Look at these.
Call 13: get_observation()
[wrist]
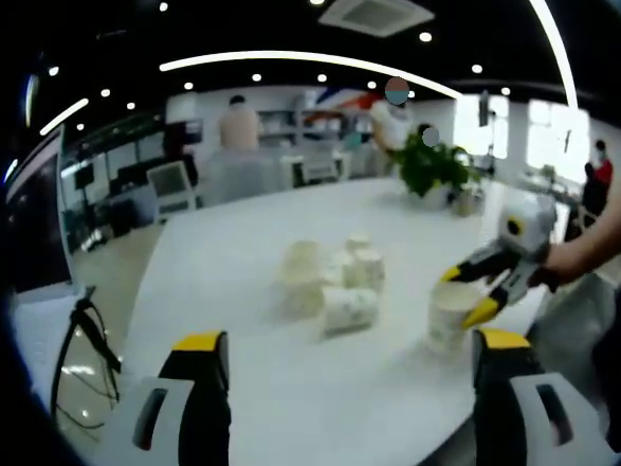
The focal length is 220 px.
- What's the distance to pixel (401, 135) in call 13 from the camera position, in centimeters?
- Maybe 155.0 cm.
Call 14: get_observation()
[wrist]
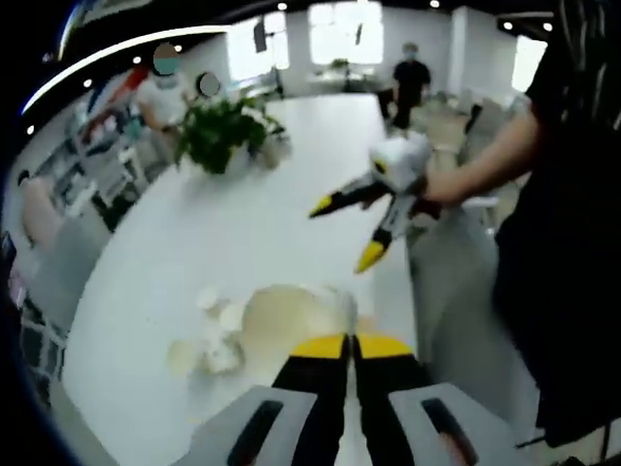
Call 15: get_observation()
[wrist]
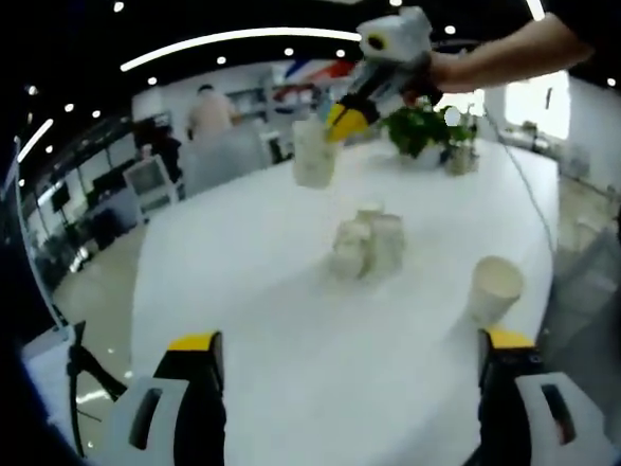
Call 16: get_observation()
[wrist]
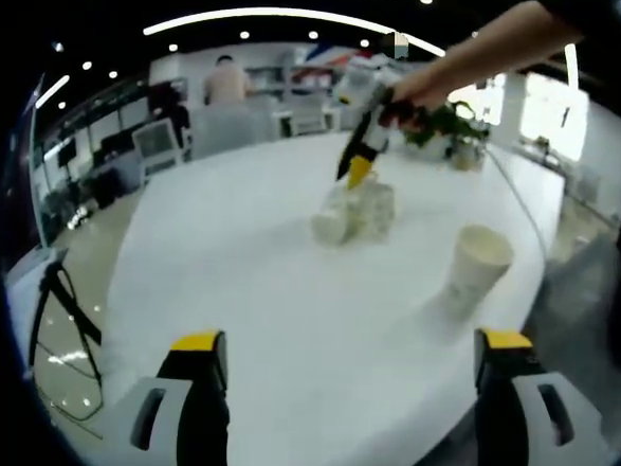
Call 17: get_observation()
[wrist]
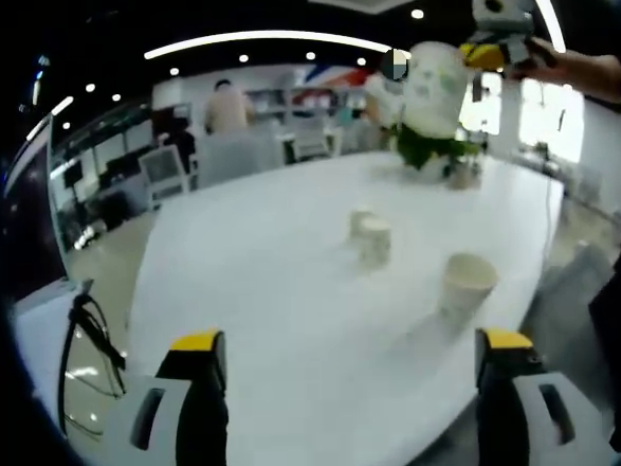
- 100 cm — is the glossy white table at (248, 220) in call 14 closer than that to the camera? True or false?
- true
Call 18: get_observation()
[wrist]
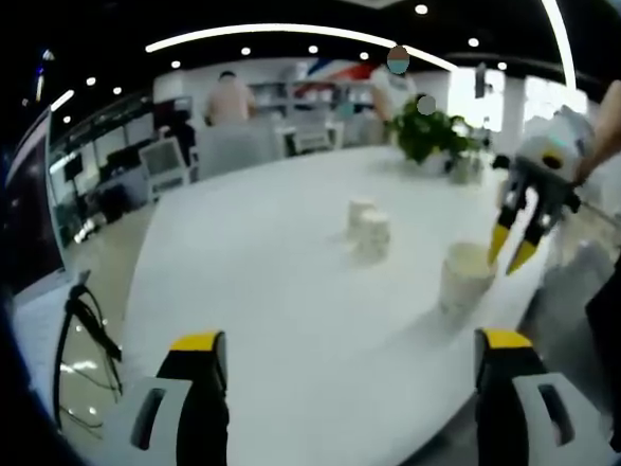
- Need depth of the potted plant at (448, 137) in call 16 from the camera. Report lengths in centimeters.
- It's roughly 69.9 cm from the lens.
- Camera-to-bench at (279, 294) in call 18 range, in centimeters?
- The bench at (279, 294) in call 18 sits about 35.4 cm away.
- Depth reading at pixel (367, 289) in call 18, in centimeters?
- Depth: 34.2 cm.
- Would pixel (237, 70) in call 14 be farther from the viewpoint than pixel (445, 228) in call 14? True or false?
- true
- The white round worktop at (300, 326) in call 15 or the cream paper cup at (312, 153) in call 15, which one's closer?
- The cream paper cup is the nearer one.
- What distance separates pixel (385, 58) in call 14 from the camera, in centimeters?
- Pixel (385, 58) in call 14 sits about 349.6 cm away.
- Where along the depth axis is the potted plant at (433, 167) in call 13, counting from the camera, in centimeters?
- It's 72.6 cm away.
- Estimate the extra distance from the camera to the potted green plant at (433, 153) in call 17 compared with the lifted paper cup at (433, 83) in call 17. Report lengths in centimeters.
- By about 59.4 cm.
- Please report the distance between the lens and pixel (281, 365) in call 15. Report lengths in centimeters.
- About 25.5 cm.
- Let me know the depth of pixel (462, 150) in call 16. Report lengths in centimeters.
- The camera is 66.2 cm from pixel (462, 150) in call 16.
